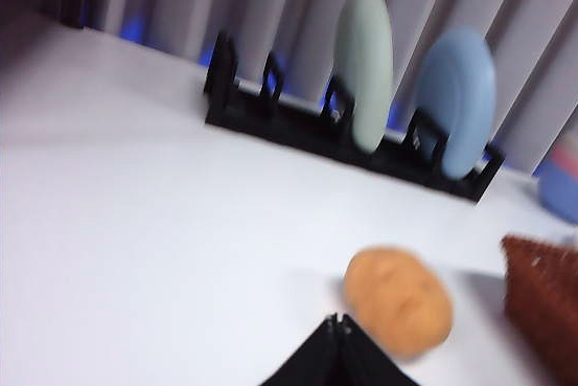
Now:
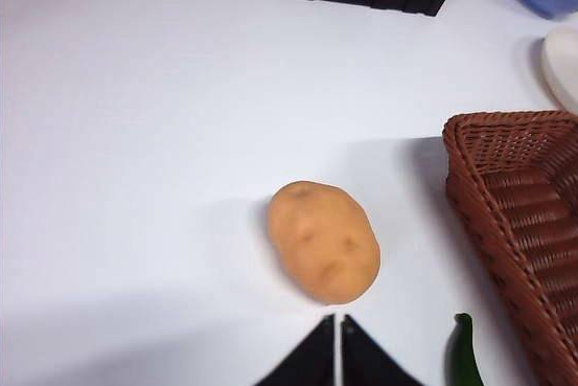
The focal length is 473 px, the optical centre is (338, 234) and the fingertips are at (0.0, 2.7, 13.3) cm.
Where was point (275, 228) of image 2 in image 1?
[354, 279]
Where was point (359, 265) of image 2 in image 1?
[435, 304]
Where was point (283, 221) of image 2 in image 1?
[363, 268]
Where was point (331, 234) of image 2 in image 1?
[408, 275]
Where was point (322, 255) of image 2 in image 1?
[400, 291]
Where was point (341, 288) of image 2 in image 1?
[418, 322]
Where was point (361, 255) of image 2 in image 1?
[436, 298]
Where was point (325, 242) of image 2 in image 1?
[403, 280]
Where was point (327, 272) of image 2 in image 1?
[405, 306]
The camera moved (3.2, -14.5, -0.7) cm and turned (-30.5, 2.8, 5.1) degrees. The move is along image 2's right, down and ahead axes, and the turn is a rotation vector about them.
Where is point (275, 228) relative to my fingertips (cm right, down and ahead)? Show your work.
Same point in image 1: (354, 279)
Lens distortion: small
Without the rotation = (354, 279) rotated by (30.5, -2.8, -5.1) degrees = (323, 12)
Disparity in y = 12 - 228 = -216 px
Pixels from centre = 12 - 234 = -222 px
Depth = (focal length · move down - pixels from centre · move ahead) / disparity = (473 · (-14.5) - (-222) · (-0.7)) / (-216) = (-6858.5 - 155.4) / (-216) = -7013.9 / (-216) = 32.5 cm
Right of the camera = (x - centre x) · depth / focal length = (275 - 338) · 32.5 / 473 = -4.3 cm
Down from the camera = (y - centre y) · depth / focal length = (228 - 234) · 32.5 / 473 = -0.4 cm
From the fingertips = (right, down, depth) - fingertips = (-4.3, -0.4, 32.5) - (0.0, 2.7, 13.3) = (-4.3, -3.1, 19.2) cm
Is that point where the fingertips would close? no
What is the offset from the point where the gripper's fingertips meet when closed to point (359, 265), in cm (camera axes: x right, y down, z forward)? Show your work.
Same point in image 1: (435, 304)
Lens distortion: small
Without the rotation = (435, 304) rotated by (30.5, -2.8, -5.1) degrees = (411, 34)
Disparity in y = 34 - 265 = -231 px
Pixels from centre = 34 - 234 = -200 px
Depth = (focal length · move down - pixels from centre · move ahead) / disparity = (473 · (-14.5) - (-200) · (-0.7)) / (-231) = (-6858.5 - 140) / (-231) = -6998.5 / (-231) = 30.3 cm
Right of the camera = (x - centre x) · depth / focal length = (359 - 338) · 30.3 / 473 = 1.3 cm
Down from the camera = (y - centre y) · depth / focal length = (265 - 234) · 30.3 / 473 = 2.0 cm
From the fingertips = (right, down, depth) - fingertips = (1.3, 2.0, 30.3) - (0.0, 2.7, 13.3) = (1.3, -0.7, 17.0) cm
Is that point where the fingertips would close? no
